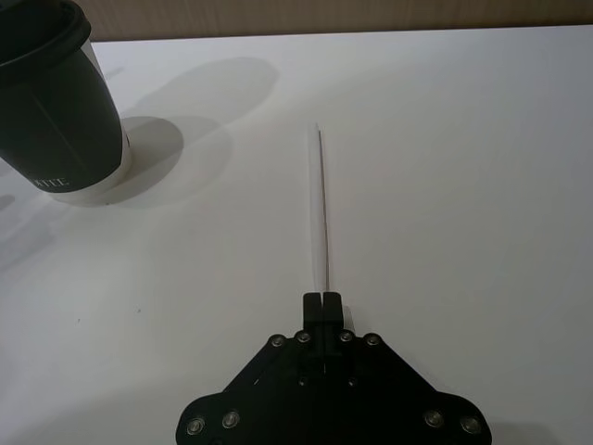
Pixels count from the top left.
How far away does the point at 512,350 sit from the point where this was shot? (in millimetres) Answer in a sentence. The estimated depth of the point at 512,350 from the camera is 158mm.
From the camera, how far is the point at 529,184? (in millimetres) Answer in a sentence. Looking through the camera, the point at 529,184 is about 220mm away.
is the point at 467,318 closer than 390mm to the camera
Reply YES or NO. YES
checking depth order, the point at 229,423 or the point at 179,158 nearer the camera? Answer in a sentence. In the depth comparison of the point at 229,423 and the point at 179,158, the closer one is the point at 229,423.
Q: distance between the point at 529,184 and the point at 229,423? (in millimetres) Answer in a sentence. The direct distance between the point at 529,184 and the point at 229,423 works out to 214mm.
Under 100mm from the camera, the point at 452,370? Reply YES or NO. NO
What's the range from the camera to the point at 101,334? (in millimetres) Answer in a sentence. The depth of the point at 101,334 is 179mm.
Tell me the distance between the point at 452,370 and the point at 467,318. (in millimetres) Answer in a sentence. As the crow flies, the point at 452,370 to the point at 467,318 is 27mm.
